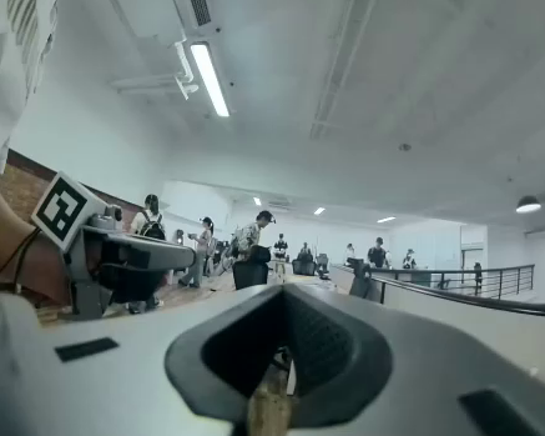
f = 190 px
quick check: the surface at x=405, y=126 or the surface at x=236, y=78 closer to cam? The surface at x=236, y=78.
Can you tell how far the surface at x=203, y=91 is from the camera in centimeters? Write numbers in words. Two hundred fifty-one centimetres.
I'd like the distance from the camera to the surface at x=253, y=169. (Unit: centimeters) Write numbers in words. Three hundred fifty centimetres.
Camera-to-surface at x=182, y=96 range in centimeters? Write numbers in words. Two hundred sixty centimetres.
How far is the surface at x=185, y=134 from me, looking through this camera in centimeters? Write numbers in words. Three hundred sixty-five centimetres.
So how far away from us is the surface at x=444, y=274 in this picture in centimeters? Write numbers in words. Three hundred twenty-five centimetres.
